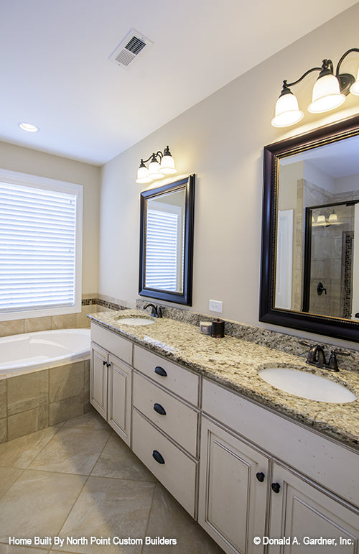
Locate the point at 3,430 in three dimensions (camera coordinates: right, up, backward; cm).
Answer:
(-137, -120, -199)

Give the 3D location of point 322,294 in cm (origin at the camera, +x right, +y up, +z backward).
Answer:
(73, -9, -129)

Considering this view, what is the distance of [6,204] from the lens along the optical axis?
9.13ft

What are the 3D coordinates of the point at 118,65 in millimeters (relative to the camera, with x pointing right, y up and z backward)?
(-384, 1342, -1615)

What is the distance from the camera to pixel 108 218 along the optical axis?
10.6ft

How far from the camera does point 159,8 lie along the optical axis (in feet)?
4.11

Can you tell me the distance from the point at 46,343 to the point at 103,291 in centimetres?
89

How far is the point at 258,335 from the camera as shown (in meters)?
1.55

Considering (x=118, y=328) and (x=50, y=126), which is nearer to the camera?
(x=118, y=328)

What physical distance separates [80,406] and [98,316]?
891 millimetres

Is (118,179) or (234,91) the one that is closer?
(234,91)

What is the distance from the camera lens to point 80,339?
312cm

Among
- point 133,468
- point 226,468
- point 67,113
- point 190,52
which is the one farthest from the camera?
point 67,113

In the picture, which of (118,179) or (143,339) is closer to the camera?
(143,339)

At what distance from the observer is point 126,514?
1.43 metres

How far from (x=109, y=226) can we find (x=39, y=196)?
2.79ft

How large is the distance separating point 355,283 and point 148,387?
1249 millimetres

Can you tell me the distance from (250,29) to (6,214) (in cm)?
276

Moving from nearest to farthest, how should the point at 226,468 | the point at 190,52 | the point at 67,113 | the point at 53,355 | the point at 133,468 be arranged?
the point at 226,468, the point at 190,52, the point at 133,468, the point at 67,113, the point at 53,355

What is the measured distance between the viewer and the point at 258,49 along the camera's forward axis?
1462 millimetres

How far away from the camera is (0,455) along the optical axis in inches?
73.6

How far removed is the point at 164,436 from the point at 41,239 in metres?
2.60

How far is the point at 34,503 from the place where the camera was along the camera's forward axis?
1487 mm
